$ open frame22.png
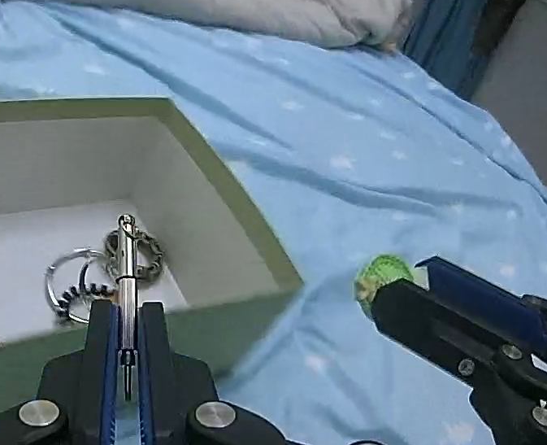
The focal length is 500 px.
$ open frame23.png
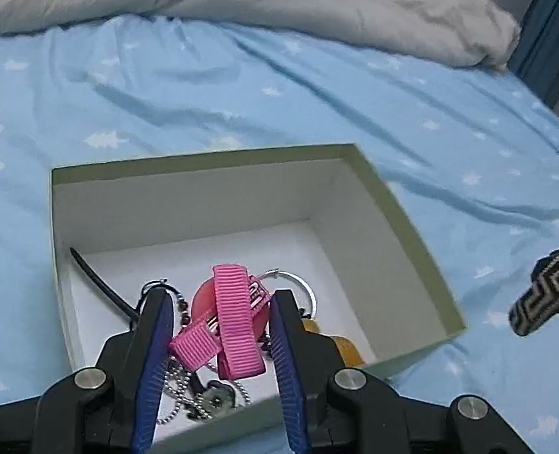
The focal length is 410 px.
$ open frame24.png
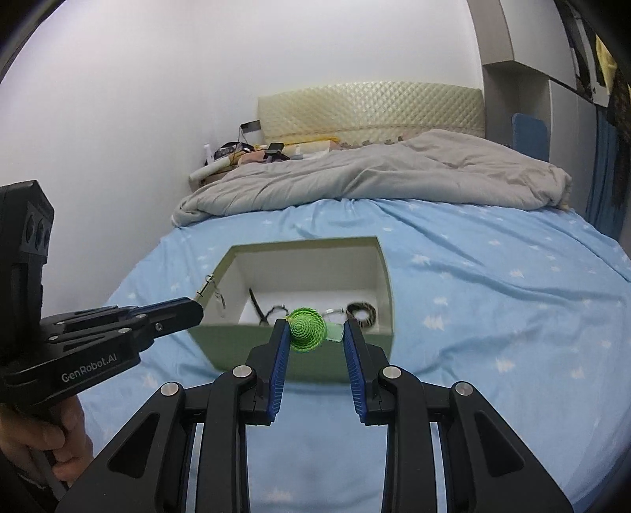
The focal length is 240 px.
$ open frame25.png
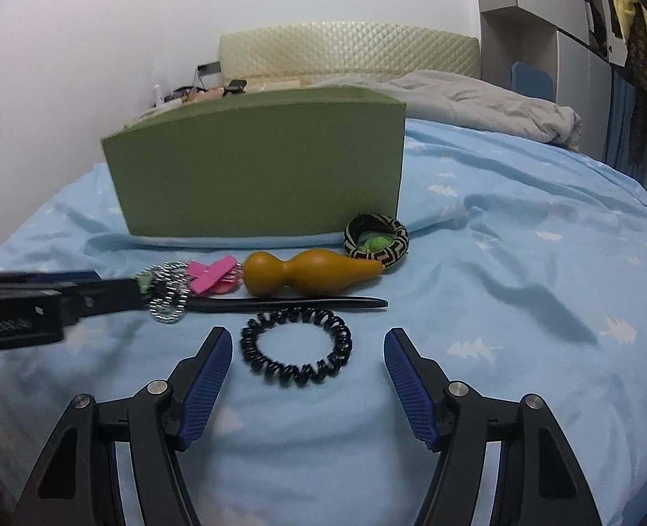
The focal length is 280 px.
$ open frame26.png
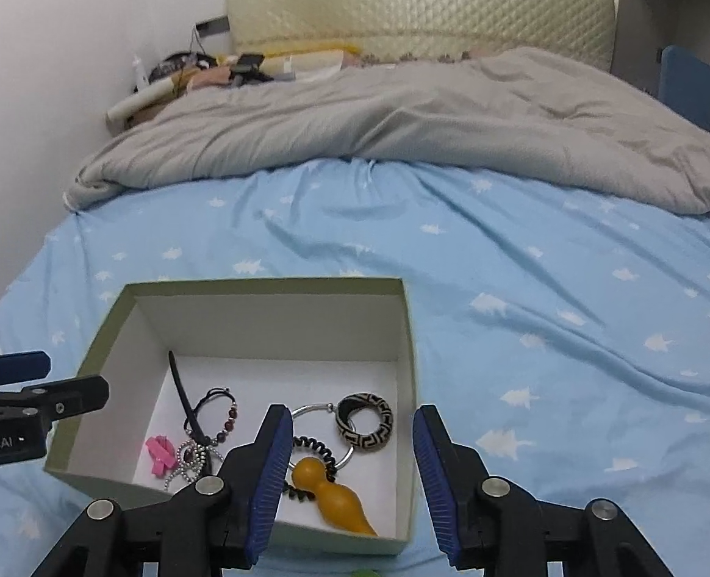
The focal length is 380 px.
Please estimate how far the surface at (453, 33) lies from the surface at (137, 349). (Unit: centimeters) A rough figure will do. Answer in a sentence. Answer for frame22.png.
I get 262 centimeters.
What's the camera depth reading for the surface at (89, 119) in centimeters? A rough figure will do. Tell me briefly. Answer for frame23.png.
41 centimeters from the camera.
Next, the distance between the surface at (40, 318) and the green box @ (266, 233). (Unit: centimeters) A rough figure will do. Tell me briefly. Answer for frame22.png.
Approximately 16 centimeters.
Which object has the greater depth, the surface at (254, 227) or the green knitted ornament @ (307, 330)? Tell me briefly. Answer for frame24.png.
The surface at (254, 227), I'd say.
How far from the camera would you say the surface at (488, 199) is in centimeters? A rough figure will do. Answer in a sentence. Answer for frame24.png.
The camera is 62 centimeters from the surface at (488, 199).
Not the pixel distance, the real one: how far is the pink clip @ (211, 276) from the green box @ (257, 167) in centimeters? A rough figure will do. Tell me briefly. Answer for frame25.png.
8 centimeters
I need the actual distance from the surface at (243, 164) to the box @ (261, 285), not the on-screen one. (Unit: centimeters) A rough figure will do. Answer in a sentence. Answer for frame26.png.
They're about 44 centimeters apart.
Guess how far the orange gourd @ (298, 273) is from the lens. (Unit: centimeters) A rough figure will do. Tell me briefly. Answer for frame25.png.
Somewhere near 16 centimeters.
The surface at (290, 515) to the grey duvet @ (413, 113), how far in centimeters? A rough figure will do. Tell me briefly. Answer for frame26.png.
60 centimeters
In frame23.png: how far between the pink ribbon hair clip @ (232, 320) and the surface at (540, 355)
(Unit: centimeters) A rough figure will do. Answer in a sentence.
The distance is about 45 centimeters.
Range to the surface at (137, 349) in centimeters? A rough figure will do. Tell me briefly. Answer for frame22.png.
11 centimeters.
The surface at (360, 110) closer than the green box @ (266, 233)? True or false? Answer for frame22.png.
False
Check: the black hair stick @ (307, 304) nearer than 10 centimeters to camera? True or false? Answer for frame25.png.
False
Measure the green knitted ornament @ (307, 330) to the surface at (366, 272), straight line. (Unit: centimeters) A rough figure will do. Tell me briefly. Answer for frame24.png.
29 centimeters or so.
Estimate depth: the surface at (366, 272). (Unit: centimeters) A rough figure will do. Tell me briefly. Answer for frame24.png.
Around 39 centimeters.
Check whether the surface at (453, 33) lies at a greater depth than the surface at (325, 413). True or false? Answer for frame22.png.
True
